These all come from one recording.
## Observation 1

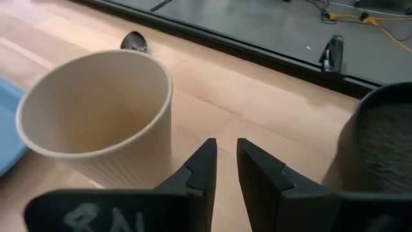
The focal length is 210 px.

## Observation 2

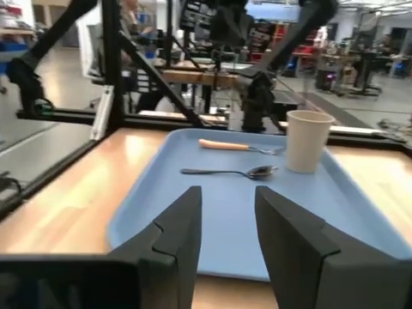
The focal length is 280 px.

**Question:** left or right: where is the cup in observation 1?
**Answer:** Left.

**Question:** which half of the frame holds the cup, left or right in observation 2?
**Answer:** Right.

